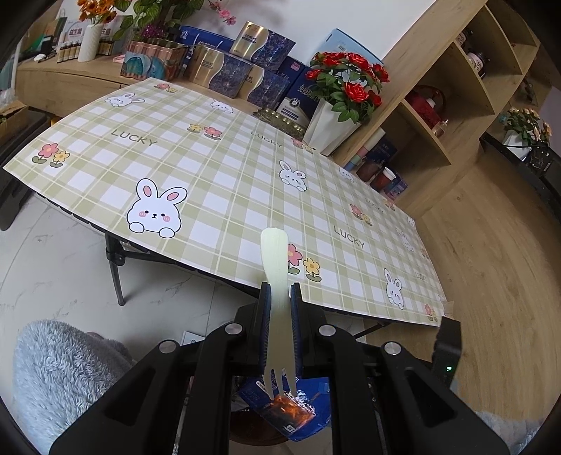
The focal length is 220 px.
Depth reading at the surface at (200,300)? 0.684 m
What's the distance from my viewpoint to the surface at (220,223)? 0.284 m
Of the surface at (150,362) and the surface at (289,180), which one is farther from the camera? the surface at (289,180)
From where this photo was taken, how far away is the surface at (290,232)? 0.351 m
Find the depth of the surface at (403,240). 0.650 m
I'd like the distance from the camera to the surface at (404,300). 0.422 m
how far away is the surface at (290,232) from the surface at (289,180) 0.158 m
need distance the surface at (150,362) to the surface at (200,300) 0.698 m
